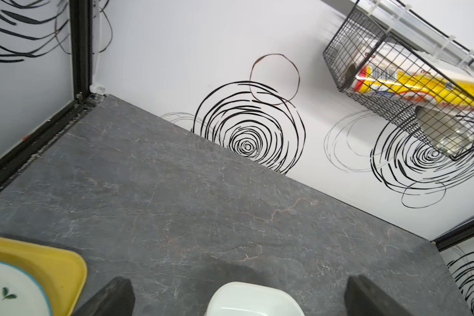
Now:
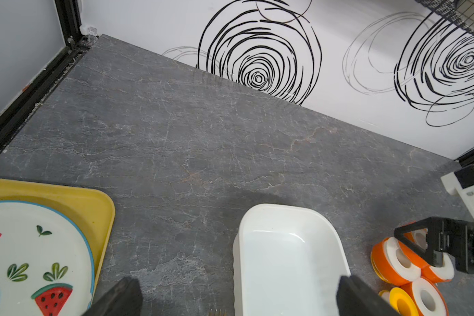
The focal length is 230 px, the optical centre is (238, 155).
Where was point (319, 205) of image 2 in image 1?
[294, 282]
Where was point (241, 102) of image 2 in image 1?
[229, 168]
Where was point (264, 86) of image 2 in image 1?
[253, 154]
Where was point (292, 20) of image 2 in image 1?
[280, 103]
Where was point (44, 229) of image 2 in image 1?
[10, 292]
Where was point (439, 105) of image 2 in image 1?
[413, 189]
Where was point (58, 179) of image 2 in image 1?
[36, 236]
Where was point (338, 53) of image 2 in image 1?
[320, 134]
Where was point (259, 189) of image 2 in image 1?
[235, 261]
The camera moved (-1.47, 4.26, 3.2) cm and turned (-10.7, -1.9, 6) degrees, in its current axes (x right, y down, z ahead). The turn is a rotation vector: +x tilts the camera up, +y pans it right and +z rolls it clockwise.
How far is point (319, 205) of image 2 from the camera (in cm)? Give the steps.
Match in image 1: (294, 282)
Lens distortion: small, but non-square pixels can throw off triangulation
Depth ≈ 45.9 cm
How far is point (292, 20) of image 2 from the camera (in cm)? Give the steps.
Match in image 1: (280, 103)
Lens distortion: small, but non-square pixels can throw off triangulation
Depth ≈ 51.0 cm
